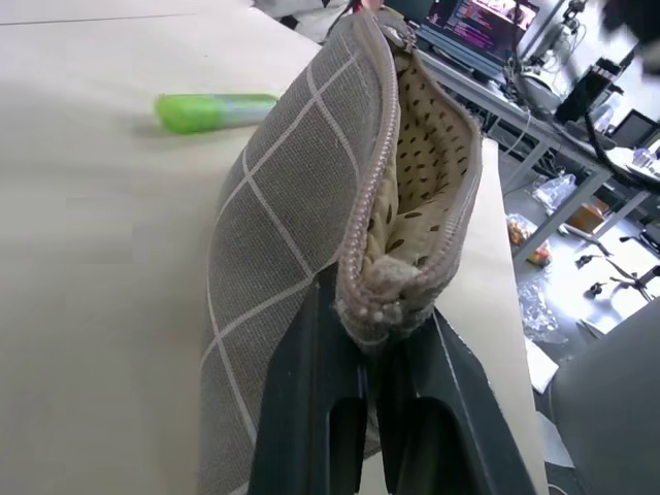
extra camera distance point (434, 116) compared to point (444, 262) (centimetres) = 5.8
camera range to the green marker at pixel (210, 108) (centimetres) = 26.6
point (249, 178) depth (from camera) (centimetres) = 14.2
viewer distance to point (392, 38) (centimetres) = 13.1
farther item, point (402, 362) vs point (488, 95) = point (488, 95)
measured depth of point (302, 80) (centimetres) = 14.2
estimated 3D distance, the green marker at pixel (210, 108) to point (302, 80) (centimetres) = 14.5
